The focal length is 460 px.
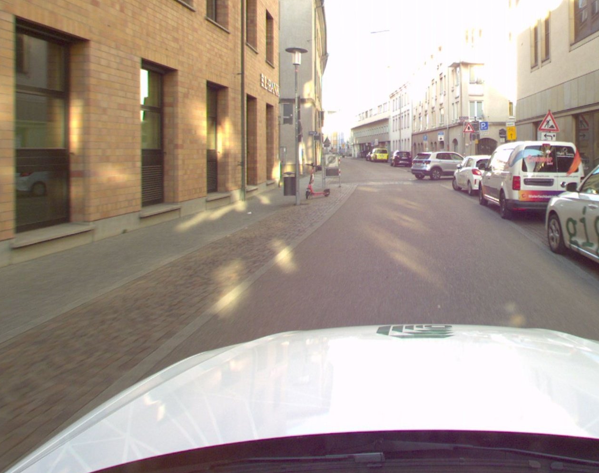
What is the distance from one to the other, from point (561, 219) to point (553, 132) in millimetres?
10235

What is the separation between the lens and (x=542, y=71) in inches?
633

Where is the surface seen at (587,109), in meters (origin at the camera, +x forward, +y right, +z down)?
(12.34, 8.70, -3.69)

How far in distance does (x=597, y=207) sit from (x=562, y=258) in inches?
51.4

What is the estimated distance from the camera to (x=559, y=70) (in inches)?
564

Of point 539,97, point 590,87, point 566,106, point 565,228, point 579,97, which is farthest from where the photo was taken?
point 539,97

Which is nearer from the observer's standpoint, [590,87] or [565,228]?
[565,228]

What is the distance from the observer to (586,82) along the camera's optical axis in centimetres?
1220

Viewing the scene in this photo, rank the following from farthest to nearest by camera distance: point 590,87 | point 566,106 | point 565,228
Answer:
point 566,106
point 590,87
point 565,228

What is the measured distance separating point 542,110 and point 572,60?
331 cm

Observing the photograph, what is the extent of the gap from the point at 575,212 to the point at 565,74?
10951 mm

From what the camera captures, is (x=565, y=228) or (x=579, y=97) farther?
(x=579, y=97)

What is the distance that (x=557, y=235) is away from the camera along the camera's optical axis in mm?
6345

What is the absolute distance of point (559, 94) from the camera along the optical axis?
47.5ft

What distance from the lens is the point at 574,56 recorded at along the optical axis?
42.5ft

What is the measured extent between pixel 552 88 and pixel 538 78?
1.66 m

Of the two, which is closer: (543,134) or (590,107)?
(590,107)

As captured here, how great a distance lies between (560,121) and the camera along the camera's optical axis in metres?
14.7

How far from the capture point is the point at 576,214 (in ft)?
18.7

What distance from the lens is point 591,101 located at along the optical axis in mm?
12054

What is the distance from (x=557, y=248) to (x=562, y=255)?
0.36 feet

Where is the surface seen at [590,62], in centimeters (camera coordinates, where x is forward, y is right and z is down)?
(1189, 862, -505)

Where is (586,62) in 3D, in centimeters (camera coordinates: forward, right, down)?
(1215, 868, -513)
